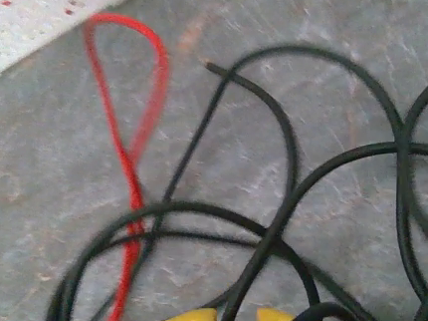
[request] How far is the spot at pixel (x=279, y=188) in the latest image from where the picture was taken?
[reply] It's about 137 mm away.
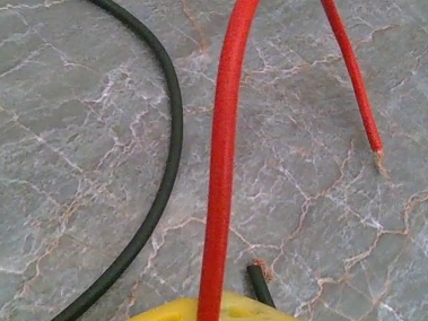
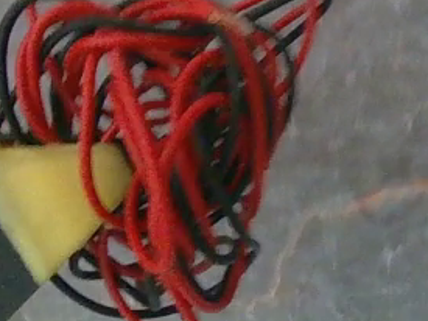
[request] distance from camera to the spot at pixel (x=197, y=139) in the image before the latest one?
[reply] Its depth is about 123 mm.
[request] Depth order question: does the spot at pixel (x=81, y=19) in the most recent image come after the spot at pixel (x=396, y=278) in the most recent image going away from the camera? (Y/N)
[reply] N
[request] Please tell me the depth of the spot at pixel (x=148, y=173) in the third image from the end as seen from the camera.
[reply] Roughly 182 mm.
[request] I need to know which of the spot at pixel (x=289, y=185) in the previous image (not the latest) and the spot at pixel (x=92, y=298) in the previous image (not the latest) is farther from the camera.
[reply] The spot at pixel (x=289, y=185) in the previous image (not the latest) is the farther one.
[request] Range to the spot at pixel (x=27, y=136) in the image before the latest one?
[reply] Close to 109 mm.
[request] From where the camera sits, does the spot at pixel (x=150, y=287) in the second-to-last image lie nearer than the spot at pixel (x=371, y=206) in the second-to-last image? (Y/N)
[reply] Y
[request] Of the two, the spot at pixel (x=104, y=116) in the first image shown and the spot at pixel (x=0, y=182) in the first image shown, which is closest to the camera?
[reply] It's the spot at pixel (x=104, y=116) in the first image shown.
